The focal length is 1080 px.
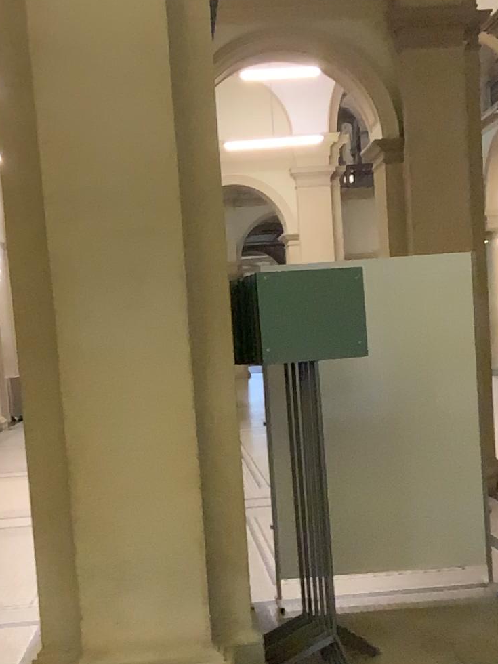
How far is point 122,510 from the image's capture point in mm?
4313

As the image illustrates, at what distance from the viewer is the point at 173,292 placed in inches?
174

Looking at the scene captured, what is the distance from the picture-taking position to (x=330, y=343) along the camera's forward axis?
4.80 m

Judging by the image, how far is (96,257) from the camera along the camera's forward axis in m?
4.31

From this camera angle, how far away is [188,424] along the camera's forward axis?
4433 mm

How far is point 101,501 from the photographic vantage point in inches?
170

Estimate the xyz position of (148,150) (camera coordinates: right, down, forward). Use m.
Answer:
(-0.40, -0.71, 4.34)

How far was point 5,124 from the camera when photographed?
436 cm

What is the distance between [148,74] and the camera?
433 centimetres

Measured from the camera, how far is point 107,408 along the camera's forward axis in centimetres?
432
